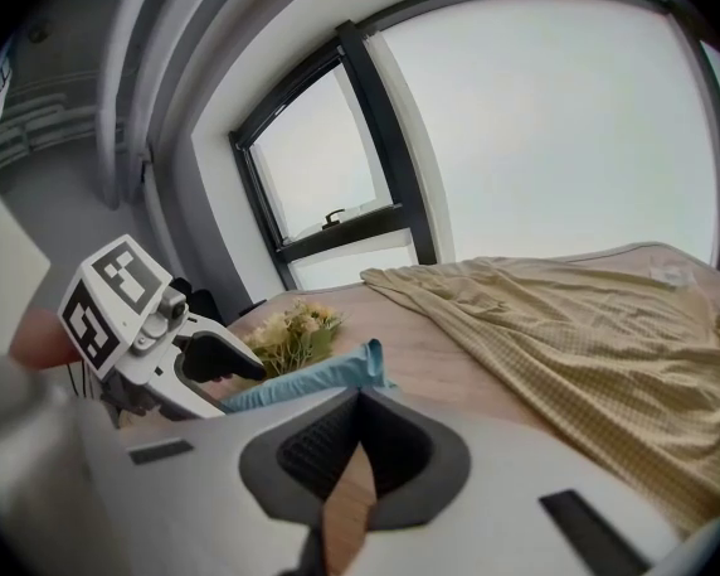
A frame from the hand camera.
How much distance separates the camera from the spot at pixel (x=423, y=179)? Depth: 65.7 centimeters.
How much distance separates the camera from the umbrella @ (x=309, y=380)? Depth: 15.3 centimeters.
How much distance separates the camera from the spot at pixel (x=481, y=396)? Depth: 14.9 centimeters.
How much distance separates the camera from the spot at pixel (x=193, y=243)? Depth: 115.5 centimeters.
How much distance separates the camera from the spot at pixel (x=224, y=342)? Depth: 18.1 centimeters.
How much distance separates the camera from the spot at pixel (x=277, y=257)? Depth: 117.5 centimeters.
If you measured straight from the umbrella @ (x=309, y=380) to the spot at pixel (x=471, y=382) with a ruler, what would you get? About 16.0 centimeters.
